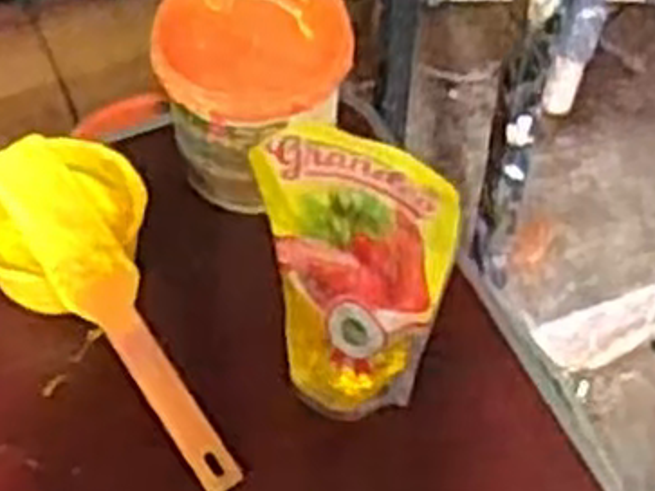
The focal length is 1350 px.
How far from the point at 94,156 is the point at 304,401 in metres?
0.204

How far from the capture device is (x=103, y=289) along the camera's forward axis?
0.809 metres

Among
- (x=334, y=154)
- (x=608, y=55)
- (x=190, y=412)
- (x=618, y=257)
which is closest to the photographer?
(x=334, y=154)

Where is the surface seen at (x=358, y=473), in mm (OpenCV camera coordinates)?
(18, 136, 812)

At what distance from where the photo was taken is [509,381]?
855 millimetres

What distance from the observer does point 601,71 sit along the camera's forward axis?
5.602 ft

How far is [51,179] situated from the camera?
32.54 inches

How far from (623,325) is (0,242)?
959mm

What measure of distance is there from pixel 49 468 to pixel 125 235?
0.493ft

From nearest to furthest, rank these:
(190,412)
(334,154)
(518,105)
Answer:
(334,154)
(190,412)
(518,105)

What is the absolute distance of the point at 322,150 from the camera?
2.365 ft

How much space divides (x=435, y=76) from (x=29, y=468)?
1052 mm

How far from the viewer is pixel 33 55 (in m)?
1.762

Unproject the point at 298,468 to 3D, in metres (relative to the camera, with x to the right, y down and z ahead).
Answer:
(-0.017, 0.133, 0.812)

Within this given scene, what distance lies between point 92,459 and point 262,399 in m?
0.110

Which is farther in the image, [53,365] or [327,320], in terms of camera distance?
[53,365]

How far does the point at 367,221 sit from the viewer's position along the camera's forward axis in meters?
0.741

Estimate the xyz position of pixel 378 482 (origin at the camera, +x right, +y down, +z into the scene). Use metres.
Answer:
(0.030, 0.140, 0.809)

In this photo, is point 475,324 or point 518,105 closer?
point 475,324

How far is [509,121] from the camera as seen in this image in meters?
1.140

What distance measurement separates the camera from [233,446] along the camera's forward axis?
0.817 m

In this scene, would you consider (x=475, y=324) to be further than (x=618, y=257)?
No
